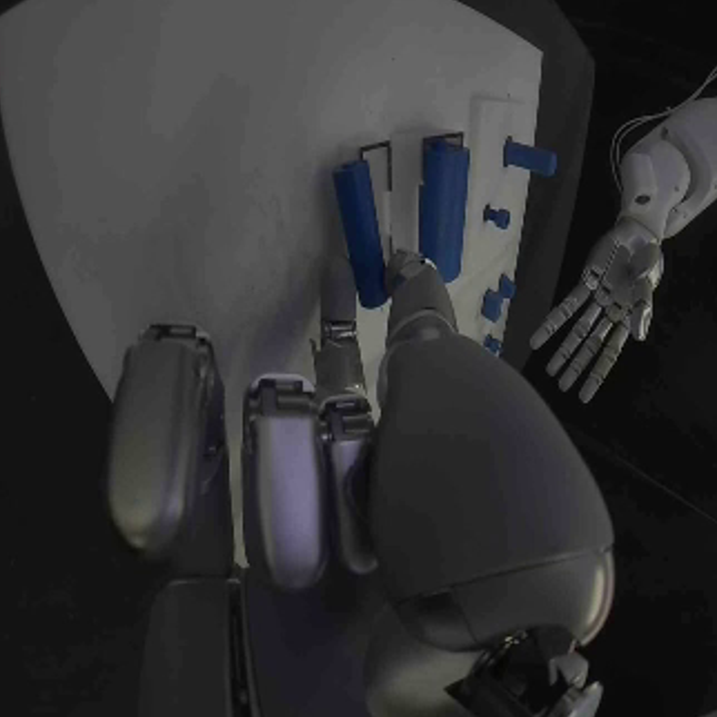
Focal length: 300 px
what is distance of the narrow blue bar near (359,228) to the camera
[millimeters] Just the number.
126
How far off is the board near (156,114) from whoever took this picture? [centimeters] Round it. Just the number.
7
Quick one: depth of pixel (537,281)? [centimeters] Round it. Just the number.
48
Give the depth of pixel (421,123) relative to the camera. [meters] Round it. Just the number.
0.15
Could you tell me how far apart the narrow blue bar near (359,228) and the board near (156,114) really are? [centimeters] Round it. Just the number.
9
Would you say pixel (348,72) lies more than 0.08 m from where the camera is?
yes
